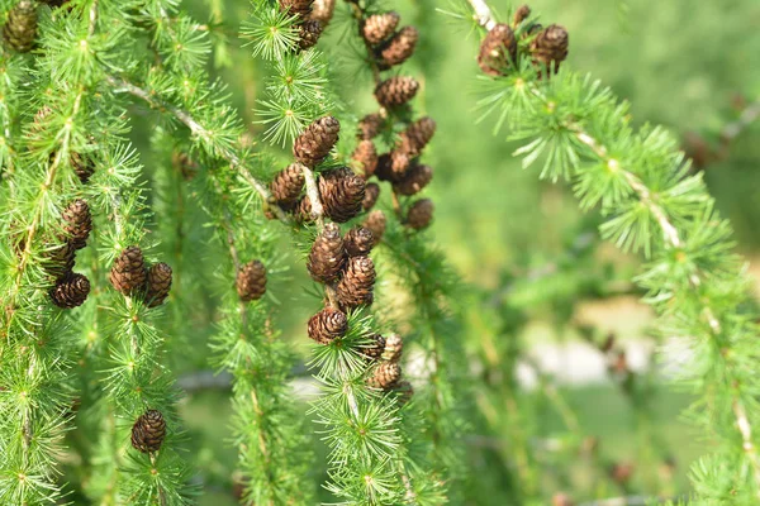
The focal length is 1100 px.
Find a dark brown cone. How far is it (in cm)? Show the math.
Pixel: (327, 254)
Edges: (321, 282), (333, 223)
Size in the image = sqrt((333 - 321)^2 + (282 - 223)^2) = 60 px
Physical size ≈ 2.7 cm
Distance from the camera = focal length * physical size / size in the image = 1100 * 2.7 / 60 = 49.5 cm
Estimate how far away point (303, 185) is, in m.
0.52
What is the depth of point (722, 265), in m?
0.54
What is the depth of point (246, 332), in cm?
56.5
